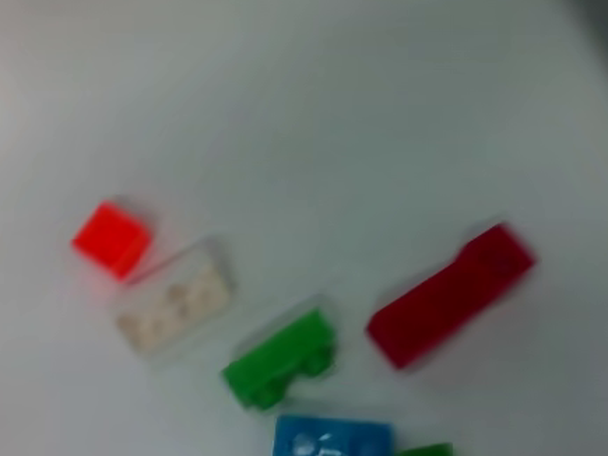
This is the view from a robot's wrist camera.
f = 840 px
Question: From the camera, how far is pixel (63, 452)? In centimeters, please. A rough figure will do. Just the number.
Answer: 23

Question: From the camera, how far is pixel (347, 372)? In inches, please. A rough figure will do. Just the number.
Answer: 9

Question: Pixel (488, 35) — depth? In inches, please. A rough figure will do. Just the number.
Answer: 11

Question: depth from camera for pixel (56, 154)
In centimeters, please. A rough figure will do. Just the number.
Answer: 26

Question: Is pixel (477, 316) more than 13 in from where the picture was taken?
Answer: no

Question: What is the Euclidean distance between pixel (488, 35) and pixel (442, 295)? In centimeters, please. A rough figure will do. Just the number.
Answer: 9

